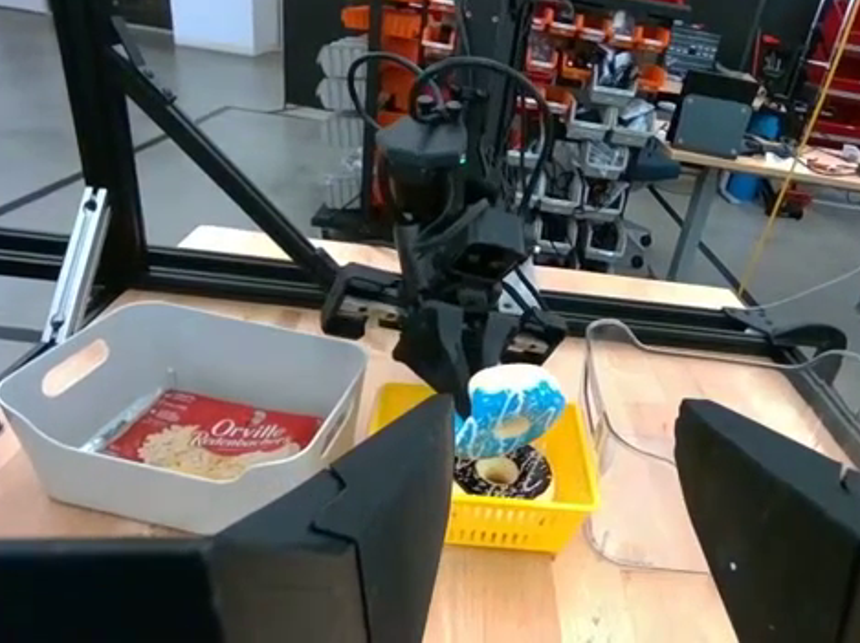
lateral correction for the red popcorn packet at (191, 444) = Left.
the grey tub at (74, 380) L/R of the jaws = Left.
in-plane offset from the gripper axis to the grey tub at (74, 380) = Left by 12 inches / down by 5 inches.
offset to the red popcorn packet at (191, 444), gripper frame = Left by 9 inches / down by 7 inches / forward by 10 inches.
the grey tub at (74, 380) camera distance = 16 inches.
